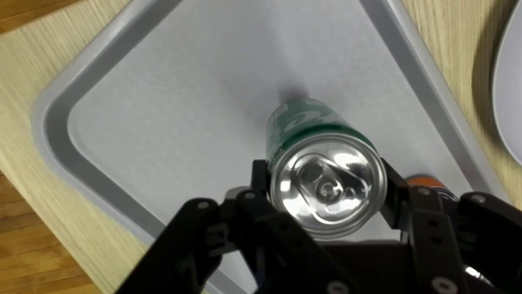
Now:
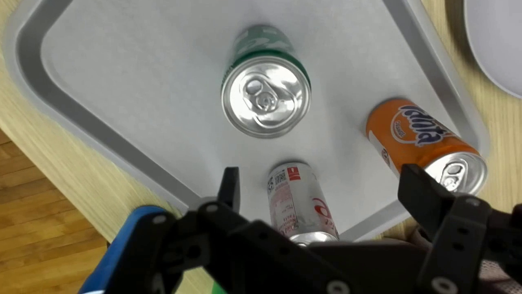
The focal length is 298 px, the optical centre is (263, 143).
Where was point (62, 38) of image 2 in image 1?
[90, 109]
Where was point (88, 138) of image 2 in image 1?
[105, 205]
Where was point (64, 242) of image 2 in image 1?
[59, 276]
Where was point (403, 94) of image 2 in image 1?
[429, 172]
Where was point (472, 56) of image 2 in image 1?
[498, 138]
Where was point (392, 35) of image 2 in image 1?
[419, 117]
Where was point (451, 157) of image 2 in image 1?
hidden
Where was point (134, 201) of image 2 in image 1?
hidden
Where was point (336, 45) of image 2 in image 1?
[362, 124]
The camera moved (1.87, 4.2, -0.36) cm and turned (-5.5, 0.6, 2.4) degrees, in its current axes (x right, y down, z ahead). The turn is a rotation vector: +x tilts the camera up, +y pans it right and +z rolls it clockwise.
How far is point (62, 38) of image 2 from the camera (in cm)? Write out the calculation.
Match in image 1: (90, 109)
Lens distortion: small
With the camera's turn undone = (90, 109) rotated by (5.5, -0.6, -2.4) degrees = (81, 87)
Shift in y = 87 - 38 = 49 px
Pixels from centre = 87 - 143 = -56 px
Depth = (focal length · move down - pixels from centre · move ahead) / shift = (298 · 4.2 - (-56) · (-0.36)) / 49 = (1251.6 - 20.16) / 49 = 1231.44 / 49 = 25.1 cm
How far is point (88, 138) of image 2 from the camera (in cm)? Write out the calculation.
Match in image 1: (105, 205)
Lens distortion: small
With the camera's turn undone = (105, 205) rotated by (5.5, -0.6, -2.4) degrees = (106, 182)
Shift in y = 182 - 138 = 44 px
Pixels from centre = 182 - 143 = 39 px
Depth = (focal length · move down - pixels from centre · move ahead) / shift = (298 · 4.2 - 39 · (-0.36)) / 44 = (1251.6 - (-14.04)) / 44 = 1265.64 / 44 = 28.8 cm
